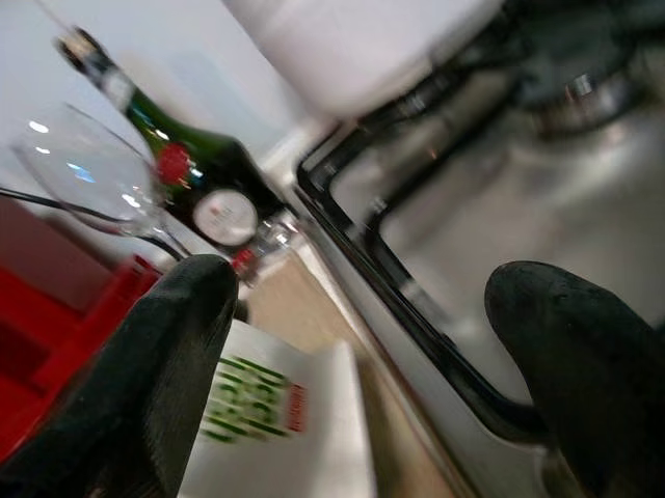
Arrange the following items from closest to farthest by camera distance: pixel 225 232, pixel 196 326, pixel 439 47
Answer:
pixel 196 326 → pixel 439 47 → pixel 225 232

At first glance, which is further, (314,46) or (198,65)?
(198,65)

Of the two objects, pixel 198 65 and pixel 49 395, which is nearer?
pixel 49 395

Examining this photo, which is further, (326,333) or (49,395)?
(49,395)

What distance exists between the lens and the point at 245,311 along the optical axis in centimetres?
30.6

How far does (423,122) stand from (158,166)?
23.5 cm

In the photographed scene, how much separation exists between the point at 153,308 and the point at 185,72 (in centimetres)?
44.2

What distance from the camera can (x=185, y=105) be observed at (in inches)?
17.85

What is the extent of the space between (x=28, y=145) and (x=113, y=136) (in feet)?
0.213

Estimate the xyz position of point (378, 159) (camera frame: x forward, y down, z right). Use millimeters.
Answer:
(297, -61, 33)

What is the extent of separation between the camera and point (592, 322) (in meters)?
0.069

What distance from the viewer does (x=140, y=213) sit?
371 mm

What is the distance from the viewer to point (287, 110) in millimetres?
479

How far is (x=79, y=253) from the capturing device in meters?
0.420

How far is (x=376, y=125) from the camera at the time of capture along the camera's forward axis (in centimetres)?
31.9

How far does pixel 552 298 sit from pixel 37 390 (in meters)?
0.361

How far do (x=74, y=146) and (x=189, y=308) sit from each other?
341mm

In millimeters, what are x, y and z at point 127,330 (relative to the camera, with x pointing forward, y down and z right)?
(65, 13, -32)

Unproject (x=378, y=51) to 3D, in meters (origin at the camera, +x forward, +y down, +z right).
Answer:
(0.266, -0.123, 0.029)

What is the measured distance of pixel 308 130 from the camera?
19.29 inches

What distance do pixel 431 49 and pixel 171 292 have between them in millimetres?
253

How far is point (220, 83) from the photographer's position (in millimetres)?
457

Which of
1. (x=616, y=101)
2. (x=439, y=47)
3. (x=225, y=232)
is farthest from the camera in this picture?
(x=225, y=232)
